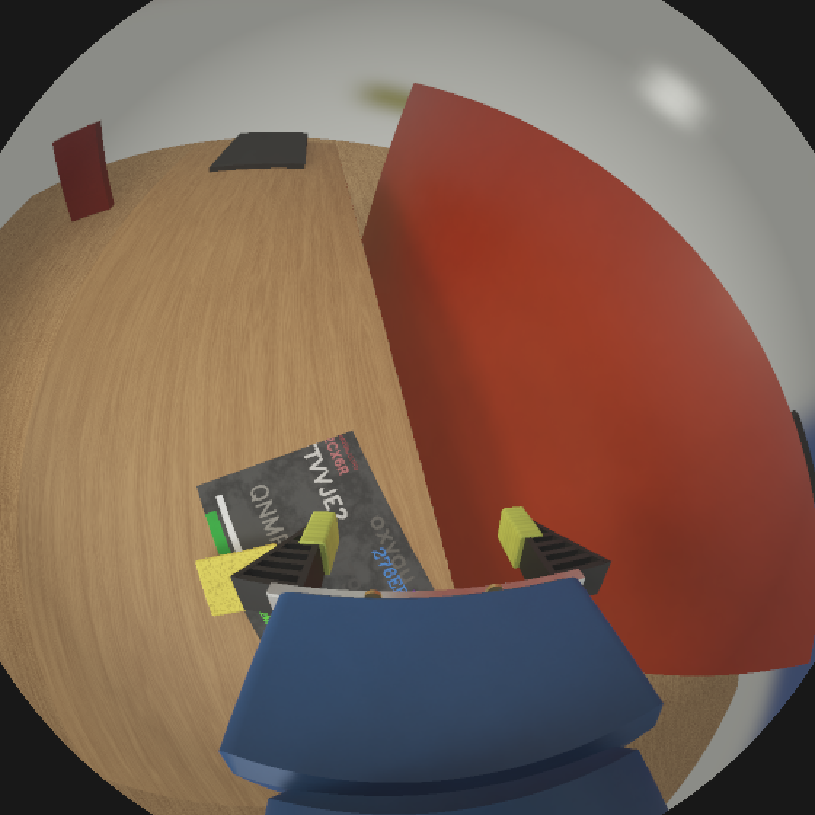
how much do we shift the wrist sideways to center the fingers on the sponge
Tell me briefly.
Roughly 20 cm to the left for the sponge.
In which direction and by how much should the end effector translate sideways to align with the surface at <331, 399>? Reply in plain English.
10 cm to the left to line up with the surface at <331, 399>.
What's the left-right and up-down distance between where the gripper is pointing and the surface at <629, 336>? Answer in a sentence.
Go 32 cm to the right and 11 cm up.
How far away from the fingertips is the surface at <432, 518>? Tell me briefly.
approx 27 cm
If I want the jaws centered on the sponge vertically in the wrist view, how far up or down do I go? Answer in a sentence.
The sponge is 14 cm down.
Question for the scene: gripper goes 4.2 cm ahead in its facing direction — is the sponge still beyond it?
Yes.
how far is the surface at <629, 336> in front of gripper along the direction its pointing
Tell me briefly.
About 23 cm along the axis.
